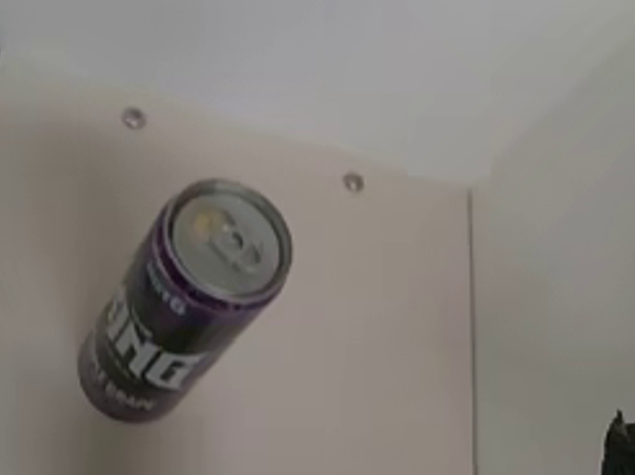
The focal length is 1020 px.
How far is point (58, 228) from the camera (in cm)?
54.0
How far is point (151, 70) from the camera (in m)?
0.578
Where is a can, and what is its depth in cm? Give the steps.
Pixel: (184, 298)
Edge pixels: (127, 270), (237, 337)
Span in pixels = sqrt((237 - 127)^2 + (337 - 270)^2) = 129 px
True span: about 5.3 cm
Depth = focal length * true span / span in pixels = 1020 * 5.3 / 129 = 41.9 cm
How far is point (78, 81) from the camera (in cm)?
57.7
